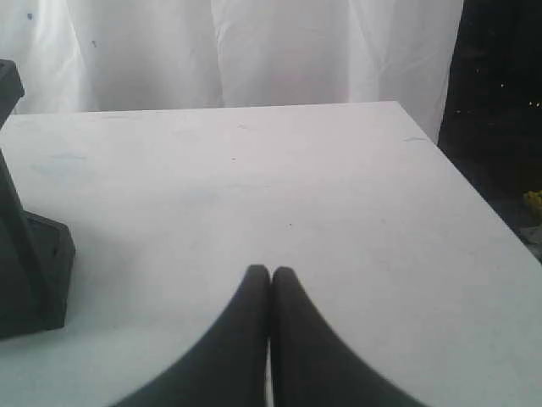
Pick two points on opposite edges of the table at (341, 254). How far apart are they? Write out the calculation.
Real size ≈ 43.3 cm
Edges: (78, 254), (529, 254)
Size in pixels = 529 - 78 = 451 px
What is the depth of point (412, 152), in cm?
55.5
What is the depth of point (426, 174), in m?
0.513
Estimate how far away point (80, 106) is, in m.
0.731
